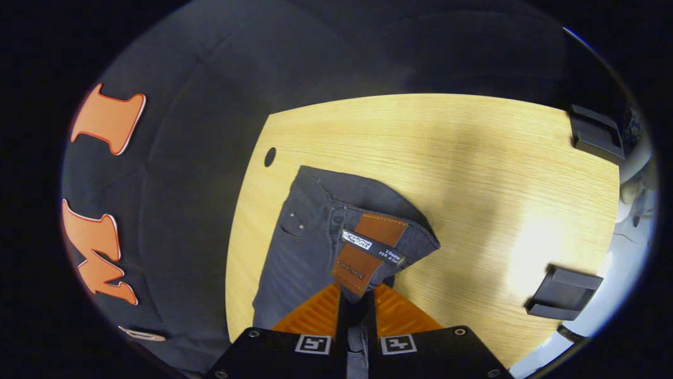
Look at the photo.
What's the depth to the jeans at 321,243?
Around 27 cm.
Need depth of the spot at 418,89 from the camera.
Around 65 cm.
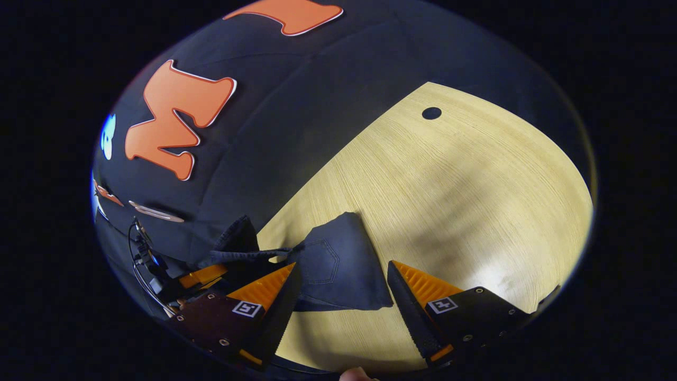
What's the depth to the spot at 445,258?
Around 21 cm.
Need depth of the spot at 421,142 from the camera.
Around 34 cm.
